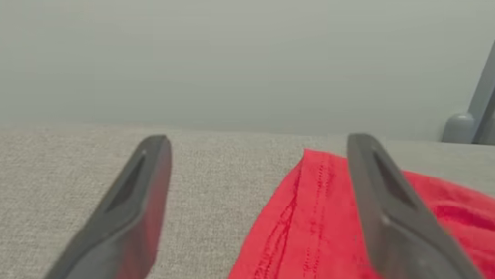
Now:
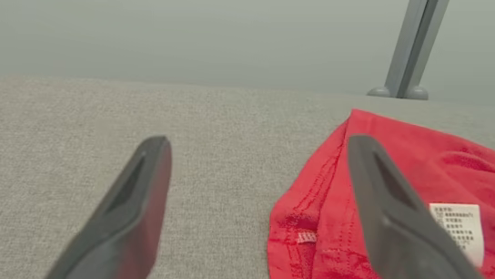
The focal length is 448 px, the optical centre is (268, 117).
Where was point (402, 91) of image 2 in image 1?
[487, 118]
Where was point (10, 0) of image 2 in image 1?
[45, 23]
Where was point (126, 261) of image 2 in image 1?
on the gripper
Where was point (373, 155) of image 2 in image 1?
on the gripper
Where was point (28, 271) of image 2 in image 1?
out of view
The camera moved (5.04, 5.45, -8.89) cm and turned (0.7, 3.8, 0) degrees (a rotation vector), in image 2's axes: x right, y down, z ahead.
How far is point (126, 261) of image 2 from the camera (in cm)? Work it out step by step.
Same point in image 1: it moves with the camera, so can't triangulate
Estimated depth ≈ 7.7 cm
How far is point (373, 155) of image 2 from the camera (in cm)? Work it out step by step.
Same point in image 1: it moves with the camera, so can't triangulate
Estimated depth ≈ 9.7 cm
